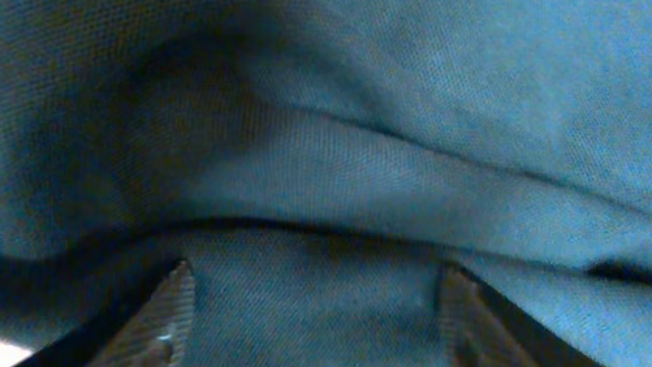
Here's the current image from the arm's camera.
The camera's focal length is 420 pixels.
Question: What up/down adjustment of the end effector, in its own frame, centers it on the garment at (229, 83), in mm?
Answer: 39mm up.

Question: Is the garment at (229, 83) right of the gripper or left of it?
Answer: Left.

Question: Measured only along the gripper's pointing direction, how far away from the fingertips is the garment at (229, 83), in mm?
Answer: 24mm.

